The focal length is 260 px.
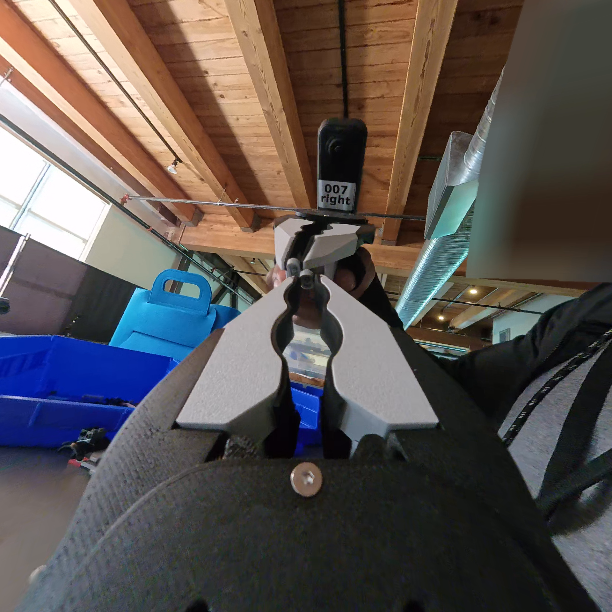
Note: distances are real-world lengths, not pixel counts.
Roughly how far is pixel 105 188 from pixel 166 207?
99.4cm

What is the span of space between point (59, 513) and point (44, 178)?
4.72 metres

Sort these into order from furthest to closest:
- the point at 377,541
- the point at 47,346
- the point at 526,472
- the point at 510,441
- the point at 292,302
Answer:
the point at 47,346 > the point at 510,441 > the point at 526,472 > the point at 292,302 > the point at 377,541

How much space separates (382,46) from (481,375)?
2.67 metres

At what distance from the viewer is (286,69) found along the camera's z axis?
2.23 metres

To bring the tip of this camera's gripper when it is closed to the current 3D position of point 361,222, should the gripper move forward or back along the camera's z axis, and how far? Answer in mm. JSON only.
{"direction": "forward", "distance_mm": 91}

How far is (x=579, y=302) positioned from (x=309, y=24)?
272.5 cm

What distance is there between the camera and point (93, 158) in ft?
11.79

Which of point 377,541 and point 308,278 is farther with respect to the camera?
point 308,278

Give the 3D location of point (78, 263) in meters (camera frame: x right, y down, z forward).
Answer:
(-3.183, -0.599, 3.588)

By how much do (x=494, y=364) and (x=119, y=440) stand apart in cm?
40.1

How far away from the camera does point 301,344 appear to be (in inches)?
73.53

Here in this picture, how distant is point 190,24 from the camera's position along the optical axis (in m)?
2.12

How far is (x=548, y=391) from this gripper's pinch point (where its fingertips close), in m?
0.22

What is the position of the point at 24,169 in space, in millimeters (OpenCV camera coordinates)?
(-3376, -1641, 3078)

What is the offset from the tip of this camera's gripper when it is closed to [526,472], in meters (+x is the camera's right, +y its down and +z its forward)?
(0.148, 0.128, 0.021)

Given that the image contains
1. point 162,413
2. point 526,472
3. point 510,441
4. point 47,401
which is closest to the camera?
point 162,413

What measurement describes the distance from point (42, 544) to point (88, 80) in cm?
436.4

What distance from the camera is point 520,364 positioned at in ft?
1.01

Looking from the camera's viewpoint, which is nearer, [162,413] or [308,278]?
[162,413]

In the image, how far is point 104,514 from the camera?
4.9 centimetres

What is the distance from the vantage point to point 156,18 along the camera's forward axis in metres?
2.13

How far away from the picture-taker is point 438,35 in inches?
63.61

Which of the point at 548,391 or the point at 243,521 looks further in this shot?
the point at 548,391

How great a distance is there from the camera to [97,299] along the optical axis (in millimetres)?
3883

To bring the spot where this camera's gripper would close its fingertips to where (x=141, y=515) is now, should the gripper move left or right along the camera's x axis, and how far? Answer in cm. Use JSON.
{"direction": "left", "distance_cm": 2.9}

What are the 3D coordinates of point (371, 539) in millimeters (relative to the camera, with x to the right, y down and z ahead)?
(11, 39, 43)
